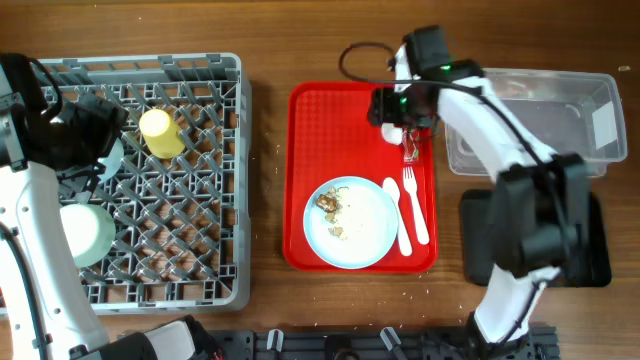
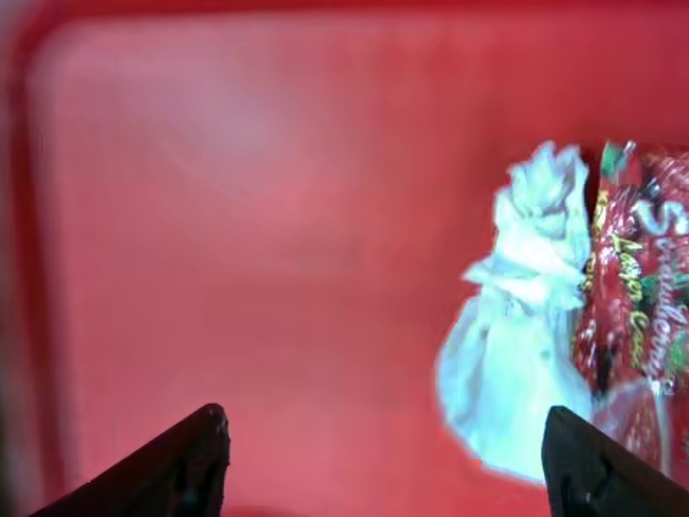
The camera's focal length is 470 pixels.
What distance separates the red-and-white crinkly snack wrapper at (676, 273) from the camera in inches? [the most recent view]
4.4
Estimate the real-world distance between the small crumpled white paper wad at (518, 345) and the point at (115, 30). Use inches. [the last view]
7.0
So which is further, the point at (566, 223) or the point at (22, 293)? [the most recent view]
point at (22, 293)
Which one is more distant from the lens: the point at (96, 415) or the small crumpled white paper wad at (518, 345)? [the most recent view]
point at (96, 415)
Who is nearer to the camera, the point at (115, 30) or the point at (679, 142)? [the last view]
point at (679, 142)
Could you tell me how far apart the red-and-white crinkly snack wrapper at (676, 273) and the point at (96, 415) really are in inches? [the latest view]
9.4
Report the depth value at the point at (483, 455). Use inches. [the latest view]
4.9
